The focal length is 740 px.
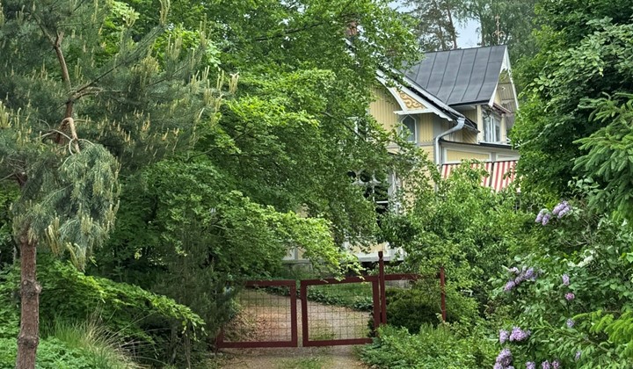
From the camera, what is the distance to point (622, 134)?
155 inches

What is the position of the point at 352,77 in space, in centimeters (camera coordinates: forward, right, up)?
(1394, 68, 200)

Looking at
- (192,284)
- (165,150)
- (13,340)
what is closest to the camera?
(165,150)

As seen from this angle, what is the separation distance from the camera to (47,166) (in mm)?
6129

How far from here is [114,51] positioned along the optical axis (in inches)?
352

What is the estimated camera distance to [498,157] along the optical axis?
2373 cm

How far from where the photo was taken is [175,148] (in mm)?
6742

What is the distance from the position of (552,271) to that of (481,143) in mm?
17644

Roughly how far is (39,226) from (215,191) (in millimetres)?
4132

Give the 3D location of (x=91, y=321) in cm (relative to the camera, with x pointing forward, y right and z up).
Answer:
(932, -282, -173)

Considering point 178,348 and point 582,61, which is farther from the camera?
point 178,348

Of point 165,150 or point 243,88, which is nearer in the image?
point 165,150

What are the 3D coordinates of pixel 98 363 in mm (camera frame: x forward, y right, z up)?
(8328, -2450, -2006)

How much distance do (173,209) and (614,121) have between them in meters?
6.32

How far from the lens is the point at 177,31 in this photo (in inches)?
370

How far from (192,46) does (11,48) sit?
3.12m

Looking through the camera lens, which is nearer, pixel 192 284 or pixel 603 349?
pixel 603 349

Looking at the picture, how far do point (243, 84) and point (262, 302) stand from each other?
20.5 ft

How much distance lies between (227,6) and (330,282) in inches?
195

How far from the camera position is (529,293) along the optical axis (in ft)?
22.3

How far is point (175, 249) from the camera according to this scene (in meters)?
10.2

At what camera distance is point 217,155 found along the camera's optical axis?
35.9 feet

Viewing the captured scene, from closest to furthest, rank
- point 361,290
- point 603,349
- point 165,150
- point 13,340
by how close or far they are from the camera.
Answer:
point 603,349 < point 165,150 < point 13,340 < point 361,290
